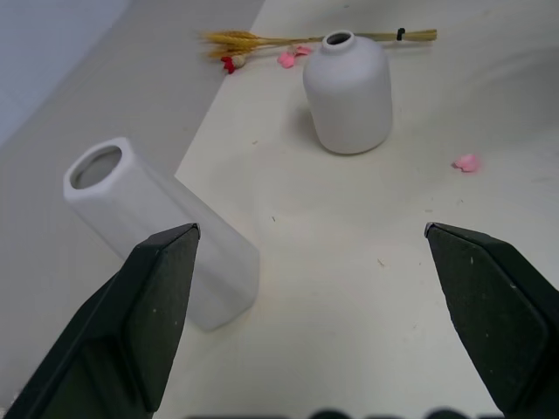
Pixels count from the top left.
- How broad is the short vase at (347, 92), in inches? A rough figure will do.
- 3 in
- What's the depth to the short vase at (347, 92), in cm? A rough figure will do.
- 27 cm
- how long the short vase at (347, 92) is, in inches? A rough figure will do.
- 4 in
